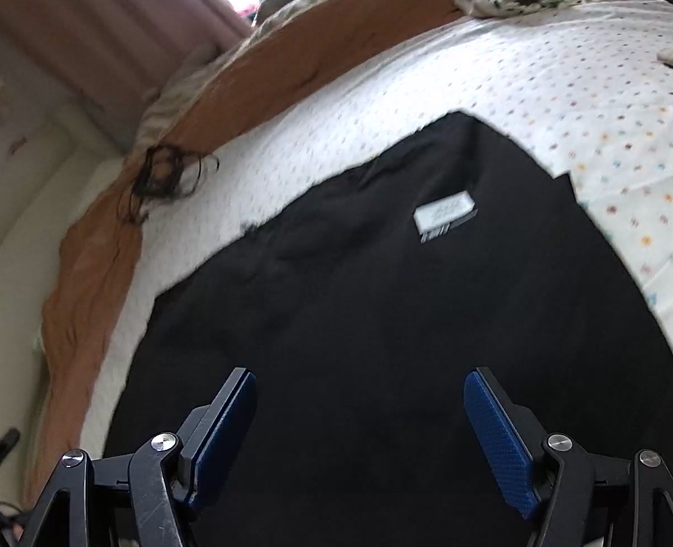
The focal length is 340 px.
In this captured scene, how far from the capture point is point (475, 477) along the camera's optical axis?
0.143 metres

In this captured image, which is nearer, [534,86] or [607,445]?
[607,445]

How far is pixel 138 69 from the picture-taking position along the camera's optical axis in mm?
1246

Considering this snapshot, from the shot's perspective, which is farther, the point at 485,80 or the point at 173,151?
the point at 173,151

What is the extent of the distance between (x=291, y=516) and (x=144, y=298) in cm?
53.6

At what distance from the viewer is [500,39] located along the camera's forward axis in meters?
0.404

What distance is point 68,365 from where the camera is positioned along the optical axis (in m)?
0.709

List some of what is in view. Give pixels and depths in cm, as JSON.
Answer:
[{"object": "black garment", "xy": [381, 324], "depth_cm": 22.9}, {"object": "white label", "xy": [445, 212], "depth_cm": 25.3}]

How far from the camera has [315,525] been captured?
168 mm

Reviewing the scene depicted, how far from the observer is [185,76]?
125.2cm

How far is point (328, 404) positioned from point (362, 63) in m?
0.645

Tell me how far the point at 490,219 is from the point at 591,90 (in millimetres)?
216

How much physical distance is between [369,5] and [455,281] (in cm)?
73.4

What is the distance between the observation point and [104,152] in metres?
1.405

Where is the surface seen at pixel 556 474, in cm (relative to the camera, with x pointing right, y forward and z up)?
(4.9, 5.7, -4.6)

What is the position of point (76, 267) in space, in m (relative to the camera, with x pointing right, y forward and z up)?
(-0.737, 0.779, 0.022)

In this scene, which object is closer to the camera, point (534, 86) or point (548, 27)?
point (534, 86)

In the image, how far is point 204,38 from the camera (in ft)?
3.937
